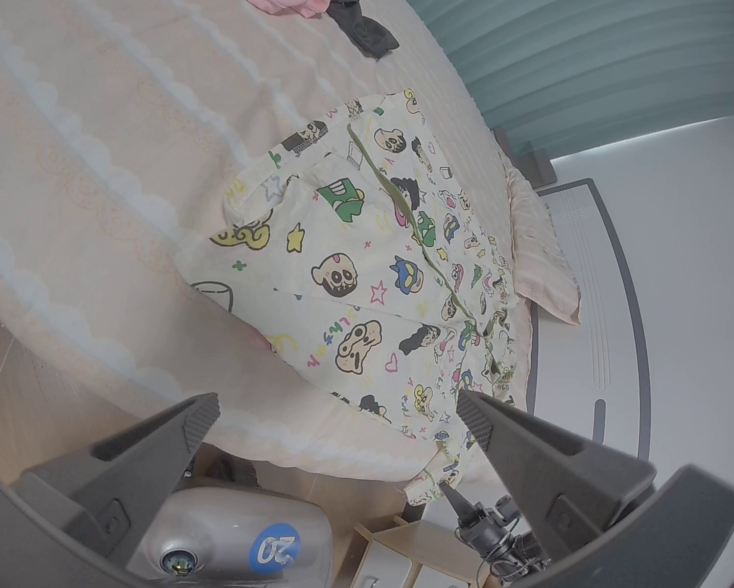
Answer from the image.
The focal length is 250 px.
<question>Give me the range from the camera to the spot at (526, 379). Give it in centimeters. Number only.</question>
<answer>84.5</answer>
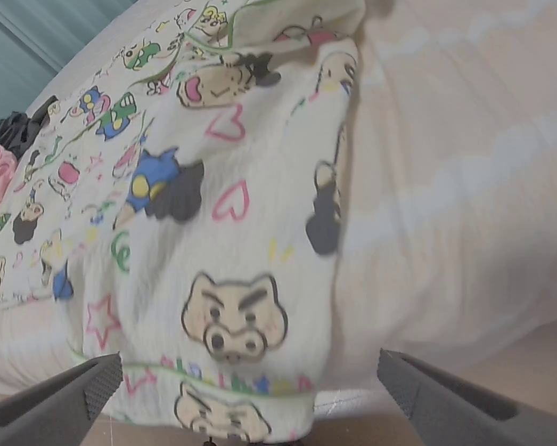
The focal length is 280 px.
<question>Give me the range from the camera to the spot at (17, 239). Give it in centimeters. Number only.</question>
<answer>22.2</answer>
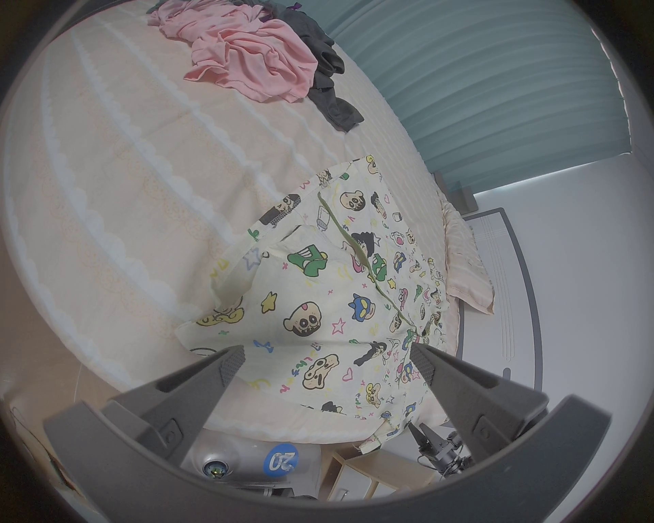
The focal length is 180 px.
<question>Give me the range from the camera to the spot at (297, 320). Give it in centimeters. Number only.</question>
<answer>17.8</answer>
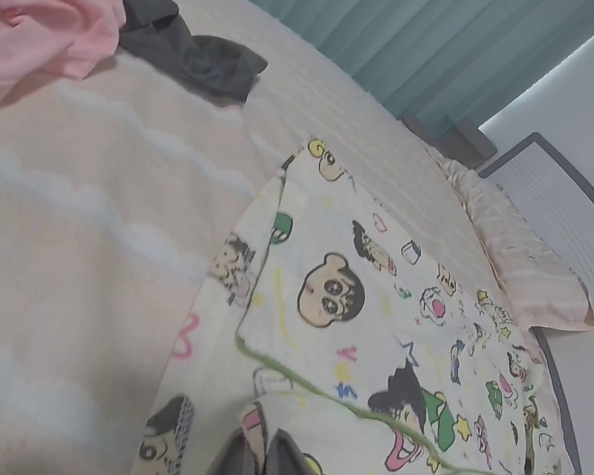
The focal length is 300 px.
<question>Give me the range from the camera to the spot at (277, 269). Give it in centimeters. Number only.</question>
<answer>15.8</answer>
